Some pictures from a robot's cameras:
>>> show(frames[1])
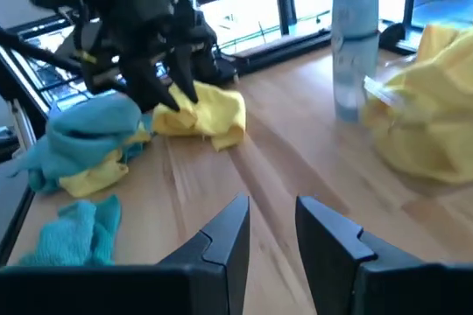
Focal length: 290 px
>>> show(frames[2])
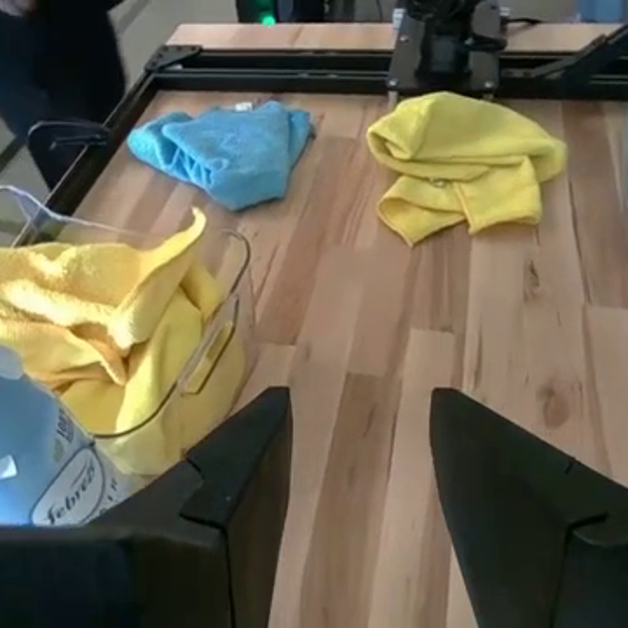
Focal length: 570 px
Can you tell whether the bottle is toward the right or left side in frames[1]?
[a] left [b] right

b

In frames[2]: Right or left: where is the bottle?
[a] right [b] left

b

